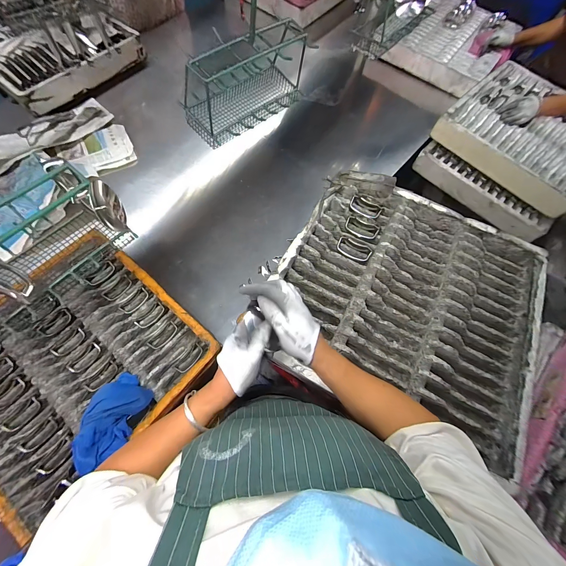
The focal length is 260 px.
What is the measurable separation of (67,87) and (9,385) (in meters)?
1.070

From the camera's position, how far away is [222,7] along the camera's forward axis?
135.4 centimetres

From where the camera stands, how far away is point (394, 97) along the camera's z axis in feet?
3.748

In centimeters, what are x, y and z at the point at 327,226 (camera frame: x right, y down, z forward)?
(11.2, -14.4, 65.4)

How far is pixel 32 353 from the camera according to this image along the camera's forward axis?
66.5 centimetres

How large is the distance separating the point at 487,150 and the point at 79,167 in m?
1.387

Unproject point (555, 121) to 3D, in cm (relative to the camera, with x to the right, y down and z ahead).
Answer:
(98.7, -58.6, 93.5)

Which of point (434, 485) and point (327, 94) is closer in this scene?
point (434, 485)

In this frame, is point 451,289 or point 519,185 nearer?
point 451,289

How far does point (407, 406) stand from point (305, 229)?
16.19 inches

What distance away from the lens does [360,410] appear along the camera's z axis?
366 millimetres

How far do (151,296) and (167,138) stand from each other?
1.003m

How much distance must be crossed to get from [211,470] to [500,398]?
563 millimetres

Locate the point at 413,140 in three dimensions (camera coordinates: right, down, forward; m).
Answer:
(0.550, -0.603, 1.091)

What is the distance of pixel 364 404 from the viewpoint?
1.196 ft

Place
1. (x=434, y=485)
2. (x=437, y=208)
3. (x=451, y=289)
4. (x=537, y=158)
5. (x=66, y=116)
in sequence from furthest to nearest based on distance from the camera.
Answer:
(x=66, y=116) > (x=537, y=158) > (x=437, y=208) > (x=451, y=289) > (x=434, y=485)

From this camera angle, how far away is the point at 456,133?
89.7 cm

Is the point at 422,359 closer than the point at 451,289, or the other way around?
the point at 422,359

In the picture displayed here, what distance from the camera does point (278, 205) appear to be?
3.259 feet

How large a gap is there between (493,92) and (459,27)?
0.515 metres

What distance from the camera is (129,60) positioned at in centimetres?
106.6

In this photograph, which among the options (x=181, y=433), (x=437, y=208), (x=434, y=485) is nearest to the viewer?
(x=434, y=485)

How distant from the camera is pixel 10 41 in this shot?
1004 millimetres
